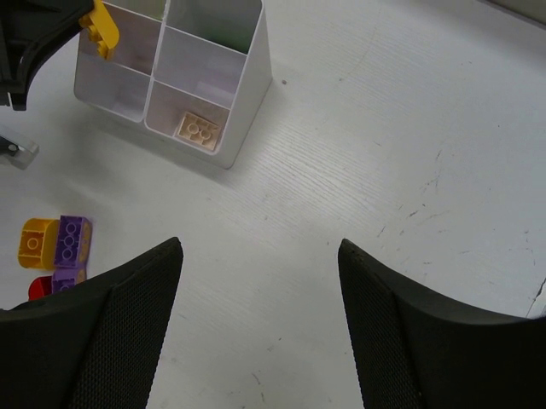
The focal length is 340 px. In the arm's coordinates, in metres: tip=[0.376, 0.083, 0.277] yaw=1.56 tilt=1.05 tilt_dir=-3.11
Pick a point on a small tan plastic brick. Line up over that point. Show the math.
Small tan plastic brick: pixel (196, 129)
Spot straight below the gripper: (285, 256)
Gap right in the picture ≈ -0.110 m
Gap up in the picture ≈ 0.156 m
Picture right, in the arm's axes = (cos(yaw), sin(yaw)) = (cos(1.56), sin(1.56)) = (0.011, 1.000)
Picture up, in the arm's axes = (-sin(yaw), cos(yaw)) = (-1.000, 0.011)
Move = gap right × picture right + gap up × picture up = -0.110 × (0.011, 1.000) + 0.156 × (-1.000, 0.011) = (-0.157, -0.108) m
Target = tip + move = (0.376, 0.083) + (-0.157, -0.108) = (0.219, -0.025) m
Distance to move = √((-0.157)² + (-0.108)²) = 0.191 m
Lined up already (within 0.02 m)? 0.191 ≥ 0.02, so no
